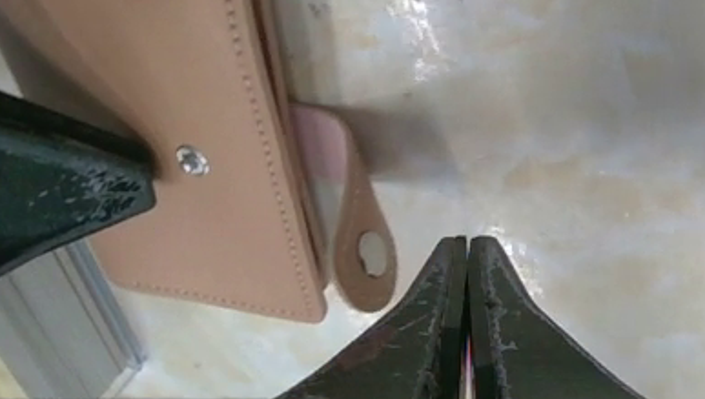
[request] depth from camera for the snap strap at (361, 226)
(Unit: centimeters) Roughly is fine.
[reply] Around 19 cm
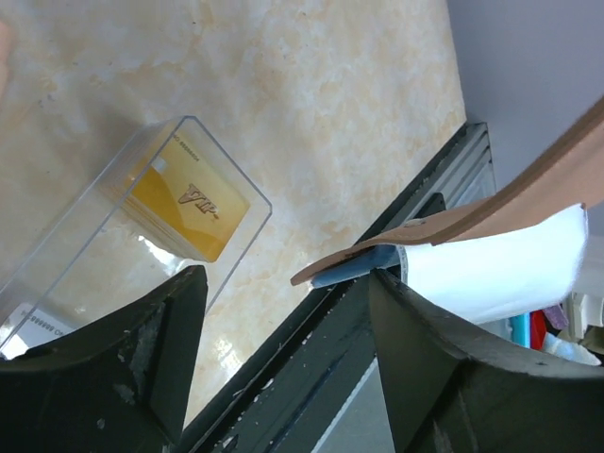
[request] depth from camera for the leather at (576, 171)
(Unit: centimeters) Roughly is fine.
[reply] Around 10 cm
